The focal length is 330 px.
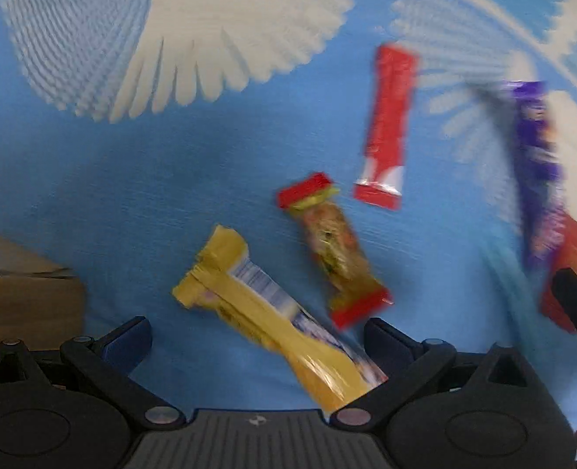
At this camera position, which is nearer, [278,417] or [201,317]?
[278,417]

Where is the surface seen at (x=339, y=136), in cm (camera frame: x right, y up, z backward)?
(2.6, 4.9, -15.8)

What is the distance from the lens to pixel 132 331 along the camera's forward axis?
0.361 feet

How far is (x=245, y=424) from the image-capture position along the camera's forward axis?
0.183 ft

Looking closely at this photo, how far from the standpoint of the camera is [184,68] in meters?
0.152

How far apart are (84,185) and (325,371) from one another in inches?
5.72

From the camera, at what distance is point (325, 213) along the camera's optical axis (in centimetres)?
14.6

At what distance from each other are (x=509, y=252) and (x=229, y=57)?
19.4 cm

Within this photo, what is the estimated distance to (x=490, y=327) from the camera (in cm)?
15.4

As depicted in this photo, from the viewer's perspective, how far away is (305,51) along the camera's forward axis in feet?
0.528

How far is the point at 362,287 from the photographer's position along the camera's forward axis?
0.143 meters

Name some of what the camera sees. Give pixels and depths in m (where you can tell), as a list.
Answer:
- red-ended nut bar (335, 250): 0.142 m
- purple bar (537, 159)
- yellow snack bar (269, 316): 0.132 m
- red stick packet (387, 123): 0.161 m

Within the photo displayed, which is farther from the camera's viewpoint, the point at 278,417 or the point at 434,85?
the point at 434,85

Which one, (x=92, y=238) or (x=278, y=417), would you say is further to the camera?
(x=92, y=238)

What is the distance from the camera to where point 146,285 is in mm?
138

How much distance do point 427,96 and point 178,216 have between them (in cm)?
15.3

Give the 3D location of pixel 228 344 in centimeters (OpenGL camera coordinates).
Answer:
(-2.6, -4.9, -13.8)

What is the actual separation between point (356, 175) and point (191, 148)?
81 millimetres
